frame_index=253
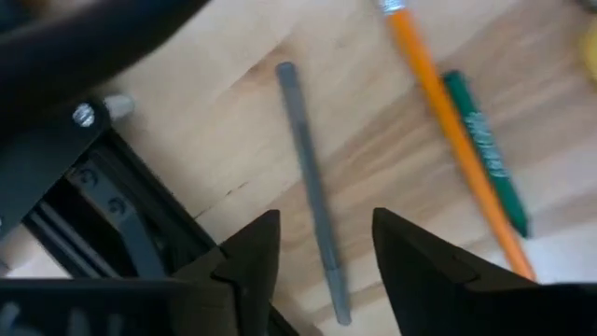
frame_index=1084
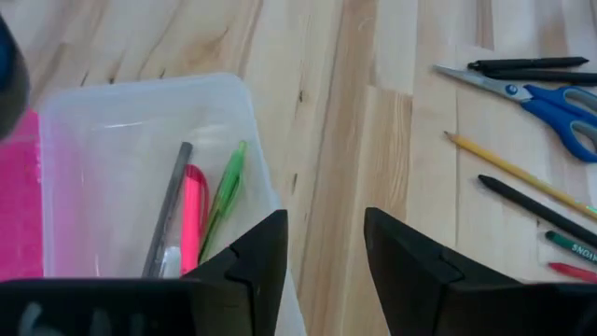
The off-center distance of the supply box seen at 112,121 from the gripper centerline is six inches left.
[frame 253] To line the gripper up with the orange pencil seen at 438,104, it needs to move two inches right.
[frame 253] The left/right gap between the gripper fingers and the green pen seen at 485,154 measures three inches right.
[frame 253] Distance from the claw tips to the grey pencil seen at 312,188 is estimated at two inches.
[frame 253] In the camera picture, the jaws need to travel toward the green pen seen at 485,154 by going up.
